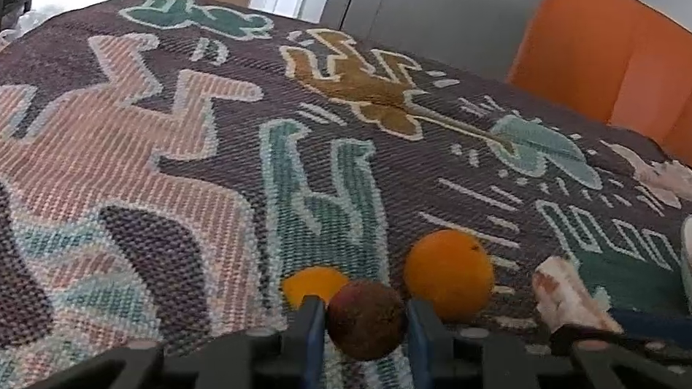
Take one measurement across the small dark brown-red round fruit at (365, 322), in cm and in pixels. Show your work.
Physical size ≈ 2.2 cm
Edge pixels: (365, 280), (365, 360)
Size in the image = 360 - 280 = 80 px
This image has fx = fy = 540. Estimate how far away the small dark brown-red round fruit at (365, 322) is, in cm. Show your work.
Distance from the camera = focal length × physical size / size in the image = 540 × 2.2 / 80 = 14.8 cm
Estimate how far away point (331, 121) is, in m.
0.352
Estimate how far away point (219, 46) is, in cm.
38.8
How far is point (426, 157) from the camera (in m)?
0.357
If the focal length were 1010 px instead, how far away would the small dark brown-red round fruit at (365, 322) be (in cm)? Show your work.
Distance from the camera = focal length × physical size / size in the image = 1010 × 2.2 / 80 = 27.8 cm
